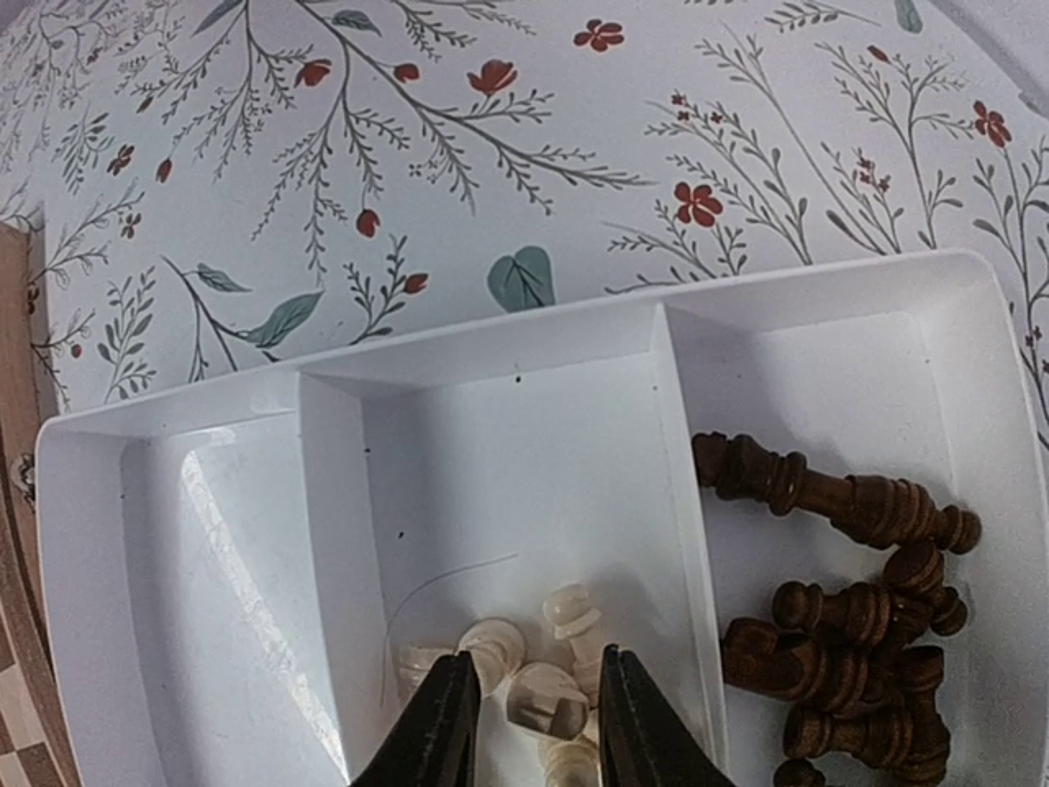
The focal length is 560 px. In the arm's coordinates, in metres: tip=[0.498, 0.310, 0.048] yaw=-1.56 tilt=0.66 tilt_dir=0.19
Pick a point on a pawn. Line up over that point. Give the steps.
Pawn: at (566, 607)
Where the gripper would land: (553, 634)
Offset right in the image: about 0.003 m
Offset up in the image: about 0.007 m
Image right, in the arm's axes = (cos(yaw), sin(yaw)) = (cos(-1.56), sin(-1.56)) = (0.011, -1.000)
Image up, in the arm's axes = (-sin(yaw), cos(yaw)) = (1.000, 0.011)
Move = offset right * image right + offset up * image up = 0.003 * (0.011, -1.000) + 0.007 * (1.000, 0.011) = (0.007, -0.003) m
Goal = tip + move = (0.498, 0.310) + (0.007, -0.003) = (0.505, 0.307) m
Length of the move = sqrt(0.007^2 + (-0.003)^2) = 0.008 m
Lined up before moving (within 0.02 m)? 0.008 < 0.02, so yes
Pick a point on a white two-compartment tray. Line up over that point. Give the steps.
White two-compartment tray: at (246, 528)
Where the gripper would land: (553, 634)
Offset right in the image: about -0.090 m
Offset up in the image: about 0.024 m
Image right, in the arm's axes = (cos(yaw), sin(yaw)) = (cos(-1.56), sin(-1.56)) = (0.011, -1.000)
Image up, in the arm's axes = (-sin(yaw), cos(yaw)) = (1.000, 0.011)
Move = offset right * image right + offset up * image up = -0.090 * (0.011, -1.000) + 0.024 * (1.000, 0.011) = (0.023, 0.090) m
Goal = tip + move = (0.498, 0.310) + (0.023, 0.090) = (0.521, 0.400) m
Length of the move = sqrt(0.023^2 + 0.090^2) = 0.093 m
Lined up before moving (within 0.02 m)? 0.093 >= 0.02, so no
